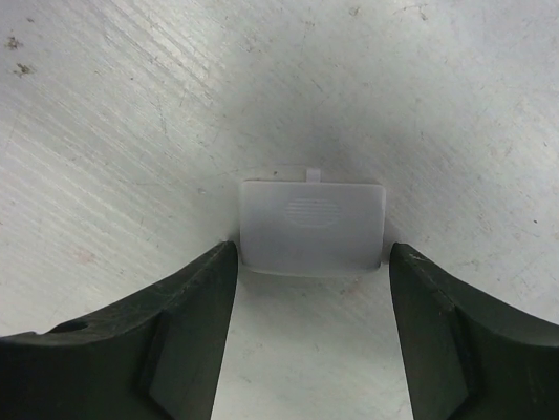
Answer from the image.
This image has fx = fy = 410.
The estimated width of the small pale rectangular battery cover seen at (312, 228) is 50 millimetres.
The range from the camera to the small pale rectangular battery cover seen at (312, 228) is 147 millimetres.
